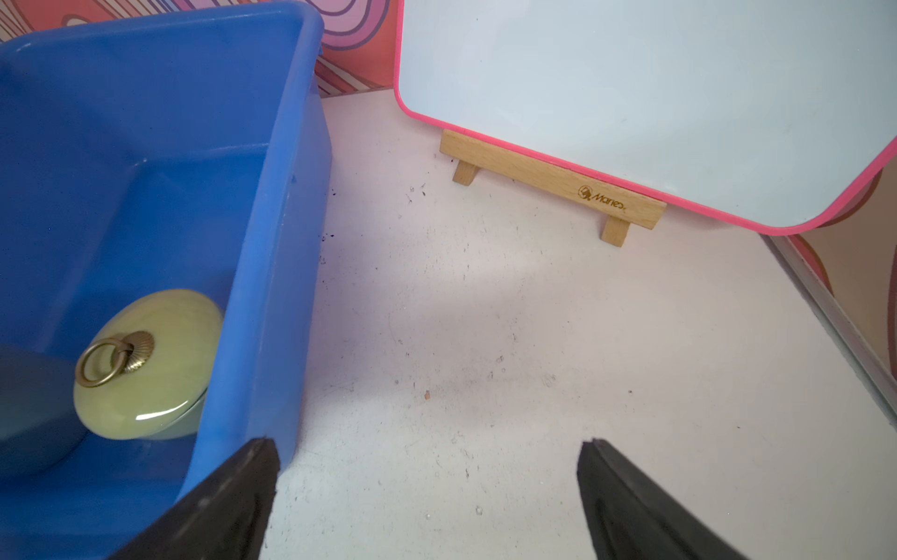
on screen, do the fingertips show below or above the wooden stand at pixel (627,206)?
The fingertips appear below the wooden stand at pixel (627,206) in the image.

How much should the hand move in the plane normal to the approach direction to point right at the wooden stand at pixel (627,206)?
Shift 15.1 centimetres right and 2.5 centimetres up.

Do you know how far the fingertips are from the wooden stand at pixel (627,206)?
Something like 23.9 centimetres.

